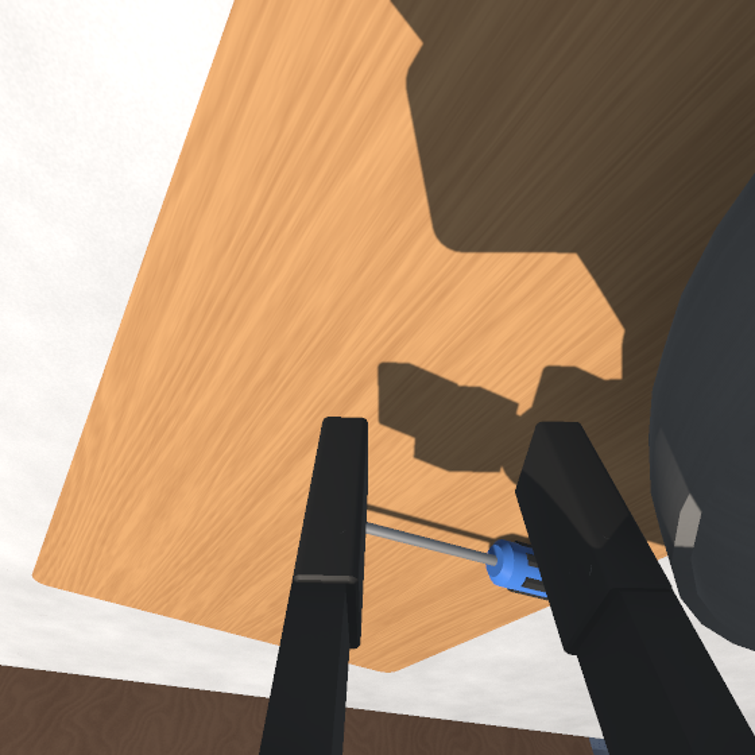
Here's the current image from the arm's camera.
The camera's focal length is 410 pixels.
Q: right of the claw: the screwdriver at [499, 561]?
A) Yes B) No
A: A) Yes
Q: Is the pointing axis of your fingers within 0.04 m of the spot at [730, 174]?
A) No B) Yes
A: A) No
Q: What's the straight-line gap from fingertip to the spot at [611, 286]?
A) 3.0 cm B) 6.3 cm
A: B) 6.3 cm
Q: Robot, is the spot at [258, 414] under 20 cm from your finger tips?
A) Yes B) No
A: A) Yes
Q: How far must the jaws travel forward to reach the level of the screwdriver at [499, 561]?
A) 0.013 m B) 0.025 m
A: B) 0.025 m
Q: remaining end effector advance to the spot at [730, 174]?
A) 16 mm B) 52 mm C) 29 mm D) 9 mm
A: C) 29 mm
